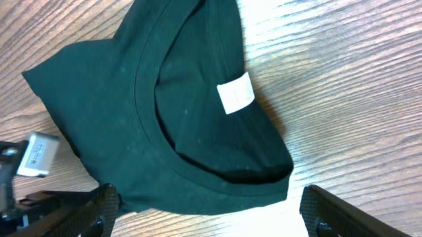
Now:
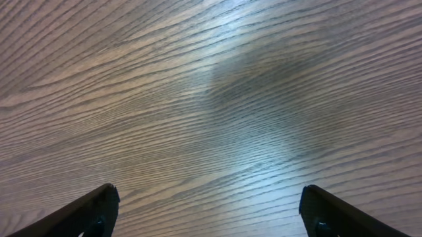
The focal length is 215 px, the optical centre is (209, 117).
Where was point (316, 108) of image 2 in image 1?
[308, 118]
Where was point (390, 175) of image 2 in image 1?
[376, 179]
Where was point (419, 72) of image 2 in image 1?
[395, 87]
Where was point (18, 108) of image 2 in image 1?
[38, 116]
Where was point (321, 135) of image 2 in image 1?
[314, 142]
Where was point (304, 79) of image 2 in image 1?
[297, 93]
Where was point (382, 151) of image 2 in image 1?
[368, 156]
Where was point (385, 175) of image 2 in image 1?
[372, 179]
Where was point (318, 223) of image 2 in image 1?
on the gripper
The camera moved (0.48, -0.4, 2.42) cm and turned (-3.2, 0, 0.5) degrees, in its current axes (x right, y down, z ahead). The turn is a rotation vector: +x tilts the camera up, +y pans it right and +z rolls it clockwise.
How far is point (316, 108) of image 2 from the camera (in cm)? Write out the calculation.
In image 1: (308, 118)
Lens distortion: small
Corrected for the turn = (308, 118) rotated by (3.2, 0, -0.5) degrees = (308, 105)
Parallax in x = 308 - 316 = -8 px, too small to triangulate
Depth by eye ~ 19.2 cm
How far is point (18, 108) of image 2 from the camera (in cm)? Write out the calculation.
In image 1: (38, 116)
Lens distortion: small
Corrected for the turn = (38, 116) rotated by (3.2, 0, -0.5) degrees = (38, 105)
Parallax in x = 38 - 18 = 20 px
Pixels from centre = 38 - 209 = -171 px
Depth = (focal length * move right - pixels from centre * move ahead) / parallax = (215 * 0.48 - (-171) * 2.42) / 20 = (103.2 - (-413.82)) / 20 = 517.02 / 20 = 25.9 cm
